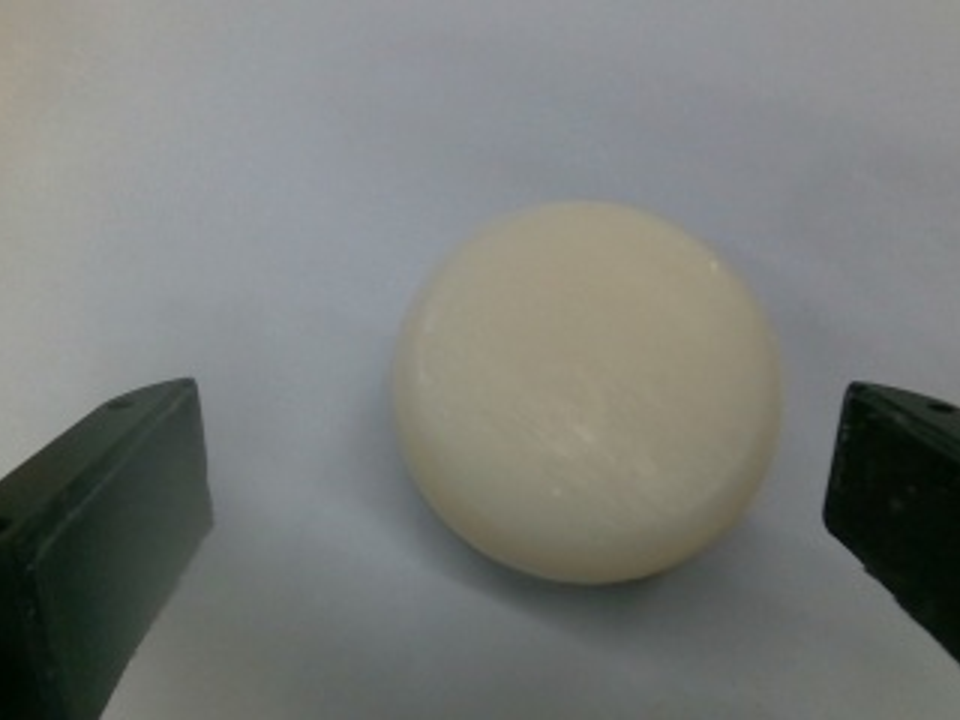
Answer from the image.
- the white ball aperture needed: 0.063 m
